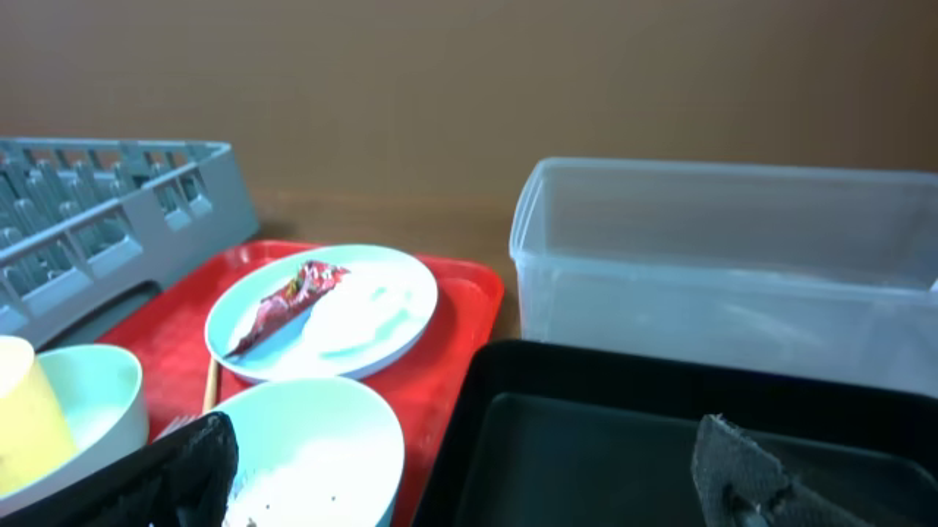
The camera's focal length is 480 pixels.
> In the left-right direction, how far is the pale plate near (346, 338) from the fingers (cm)?
left by 9.3
> With respect to the gripper, is the yellow cup near (37, 444) located on the left or on the right?
left
> Determine the axial distance between the fingertips and the pale plate near (346, 338). [cm]
23.9
> how far do I still have to push forward to be even with the yellow cup near (37, 444)
[cm]
10.5
> tell me up or down in the wrist image to point at the yellow cup near (37, 444)
down
